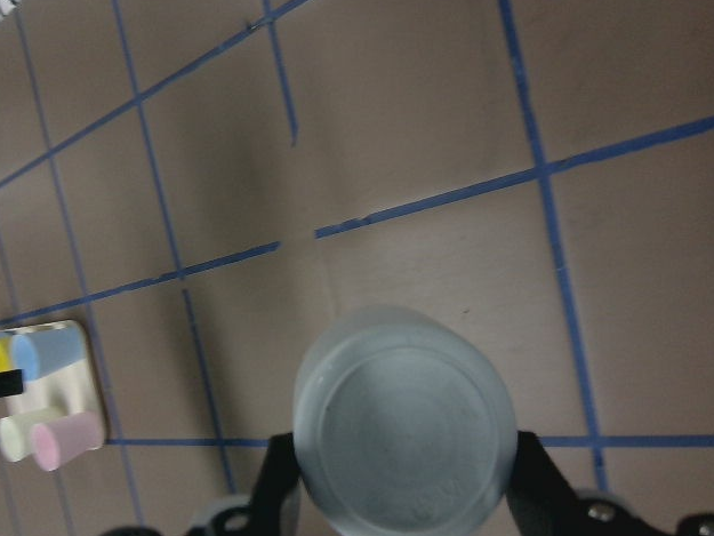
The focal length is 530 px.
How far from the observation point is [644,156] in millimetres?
406

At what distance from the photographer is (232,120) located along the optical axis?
24.53 inches

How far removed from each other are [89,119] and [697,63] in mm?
743

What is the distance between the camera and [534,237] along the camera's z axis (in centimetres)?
46.1

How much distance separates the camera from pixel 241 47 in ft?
1.960

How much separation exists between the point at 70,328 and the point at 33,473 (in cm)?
40.2

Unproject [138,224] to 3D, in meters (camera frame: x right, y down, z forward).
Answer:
(-0.306, -0.061, 0.749)

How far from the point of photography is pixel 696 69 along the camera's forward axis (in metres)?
0.378

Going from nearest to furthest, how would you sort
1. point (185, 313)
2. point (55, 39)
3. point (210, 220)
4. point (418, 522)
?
1. point (418, 522)
2. point (210, 220)
3. point (185, 313)
4. point (55, 39)

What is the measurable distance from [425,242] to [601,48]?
0.719ft

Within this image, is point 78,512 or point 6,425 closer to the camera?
point 6,425

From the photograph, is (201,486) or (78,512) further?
(78,512)

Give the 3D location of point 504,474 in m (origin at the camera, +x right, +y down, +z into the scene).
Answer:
(0.038, 0.053, 0.137)

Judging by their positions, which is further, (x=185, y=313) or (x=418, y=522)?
(x=185, y=313)

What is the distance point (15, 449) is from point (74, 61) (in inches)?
24.68

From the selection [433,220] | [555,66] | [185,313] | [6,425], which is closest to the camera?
[555,66]

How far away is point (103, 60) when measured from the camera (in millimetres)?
728

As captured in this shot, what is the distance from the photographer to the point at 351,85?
0.531 m

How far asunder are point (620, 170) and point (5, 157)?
95.9 cm

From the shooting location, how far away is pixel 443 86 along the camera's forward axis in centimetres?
48.1

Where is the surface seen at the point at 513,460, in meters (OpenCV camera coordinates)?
(0.041, 0.050, 0.138)

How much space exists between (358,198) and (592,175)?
0.225 metres

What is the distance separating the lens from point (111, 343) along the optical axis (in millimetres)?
835
